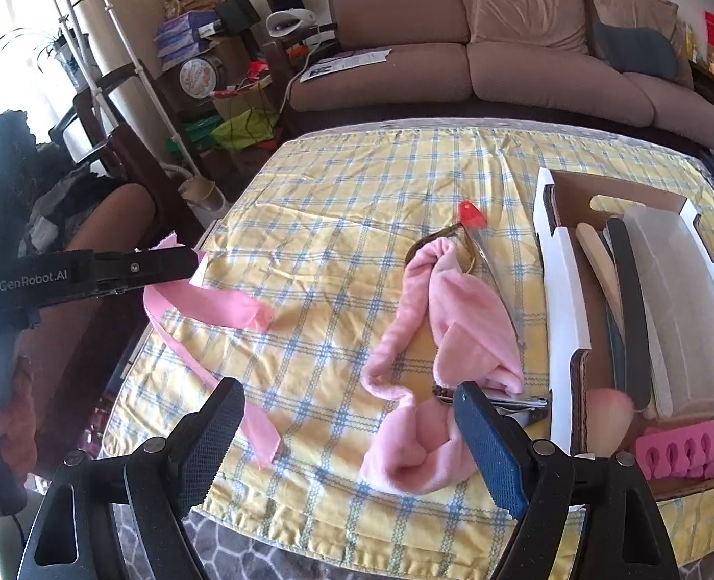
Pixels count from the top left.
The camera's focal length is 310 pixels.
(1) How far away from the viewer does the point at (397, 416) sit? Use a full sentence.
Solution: The point at (397, 416) lies at roughly 16.7 centimeters from the camera.
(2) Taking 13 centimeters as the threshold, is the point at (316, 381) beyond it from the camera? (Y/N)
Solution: Y
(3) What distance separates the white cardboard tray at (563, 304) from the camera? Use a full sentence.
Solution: The distance from the camera to the white cardboard tray at (563, 304) is 16.2 centimeters.
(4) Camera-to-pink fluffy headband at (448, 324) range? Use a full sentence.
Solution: The range from the camera to the pink fluffy headband at (448, 324) is 19.5 centimeters.
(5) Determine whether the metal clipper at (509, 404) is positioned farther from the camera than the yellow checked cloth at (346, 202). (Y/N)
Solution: N
